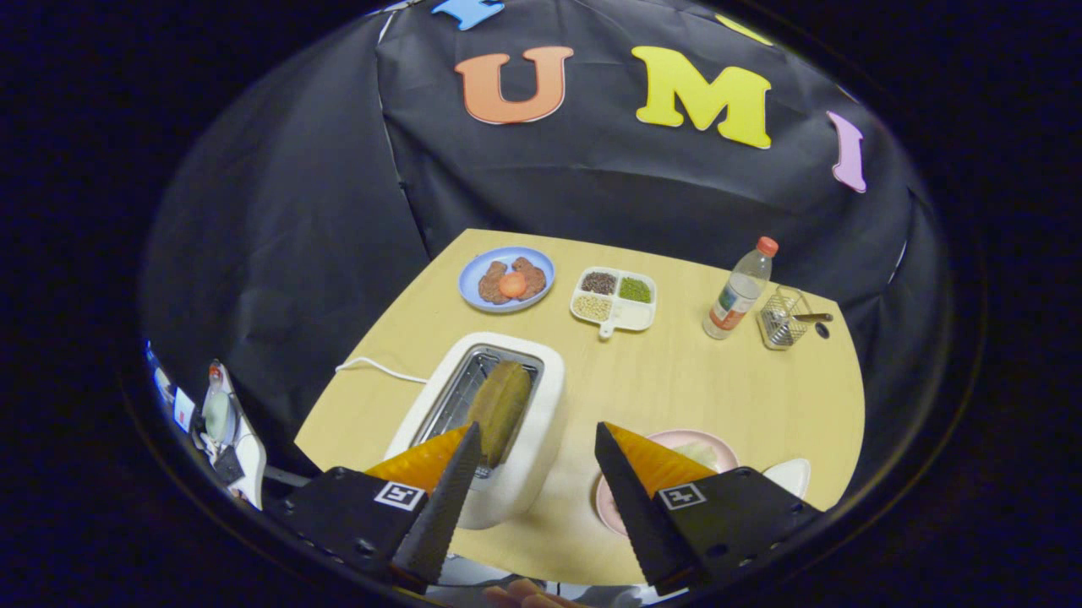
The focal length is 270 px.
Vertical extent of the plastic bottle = 0.23 m.
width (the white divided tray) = 0.16 m.
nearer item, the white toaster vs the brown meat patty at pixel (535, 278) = The white toaster.
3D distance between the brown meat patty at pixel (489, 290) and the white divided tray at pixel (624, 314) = 0.26 m.
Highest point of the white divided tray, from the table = 0.02 m.
